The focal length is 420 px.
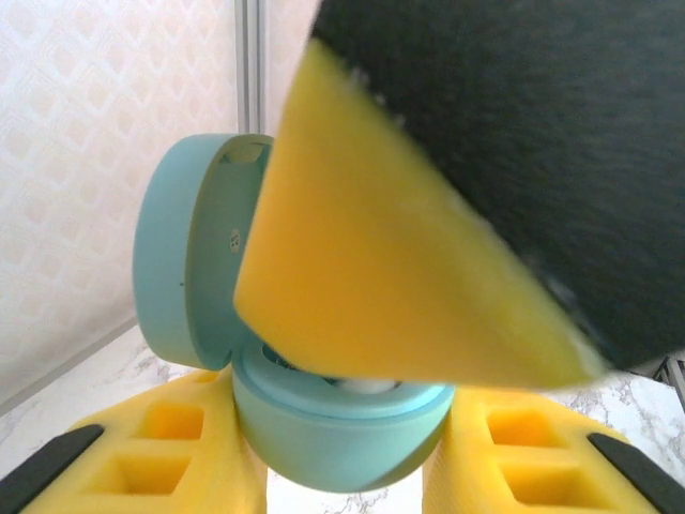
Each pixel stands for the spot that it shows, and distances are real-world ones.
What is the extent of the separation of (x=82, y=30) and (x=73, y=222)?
20.7 cm

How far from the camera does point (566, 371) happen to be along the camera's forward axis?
34 mm

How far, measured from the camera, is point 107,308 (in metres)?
0.578

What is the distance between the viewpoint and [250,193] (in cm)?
9.5

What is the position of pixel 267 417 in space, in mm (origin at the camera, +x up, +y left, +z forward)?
(-24, 11, 62)

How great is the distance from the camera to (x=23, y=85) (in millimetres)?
395

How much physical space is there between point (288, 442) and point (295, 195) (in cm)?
4.2

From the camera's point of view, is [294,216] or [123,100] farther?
[123,100]

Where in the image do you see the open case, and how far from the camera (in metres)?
(321,428), 0.058 metres

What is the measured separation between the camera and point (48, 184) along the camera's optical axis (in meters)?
0.447

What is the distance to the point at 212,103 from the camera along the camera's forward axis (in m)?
0.646

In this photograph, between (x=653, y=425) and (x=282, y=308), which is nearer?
(x=282, y=308)

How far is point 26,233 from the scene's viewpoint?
441 millimetres

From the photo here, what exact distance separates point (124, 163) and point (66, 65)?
0.422 feet

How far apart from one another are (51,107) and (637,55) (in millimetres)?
526

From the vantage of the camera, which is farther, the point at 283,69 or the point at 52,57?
the point at 283,69

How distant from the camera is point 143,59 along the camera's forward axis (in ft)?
1.669

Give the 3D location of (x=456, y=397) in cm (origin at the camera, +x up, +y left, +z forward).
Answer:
(-2.4, -2.0, 7.3)
